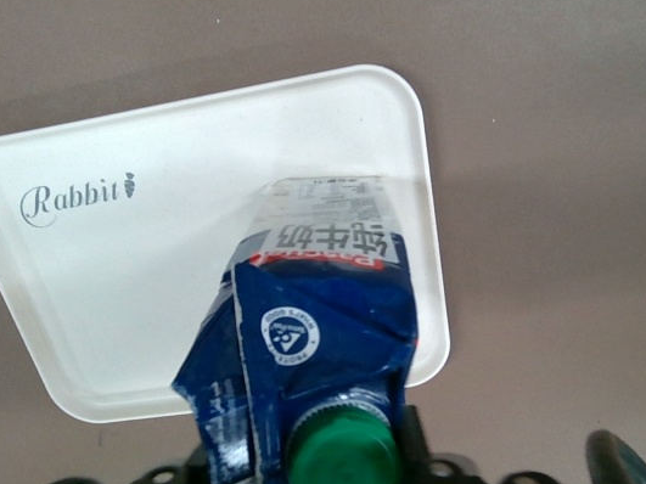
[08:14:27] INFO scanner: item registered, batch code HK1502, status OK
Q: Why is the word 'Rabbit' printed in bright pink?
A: It's dark grey, not pink.
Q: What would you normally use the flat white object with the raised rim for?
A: Carrying or serving items
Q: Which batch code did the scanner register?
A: HK1502
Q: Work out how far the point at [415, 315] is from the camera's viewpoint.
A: About 5.4 inches from the camera.
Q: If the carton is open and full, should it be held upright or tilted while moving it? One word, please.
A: Upright
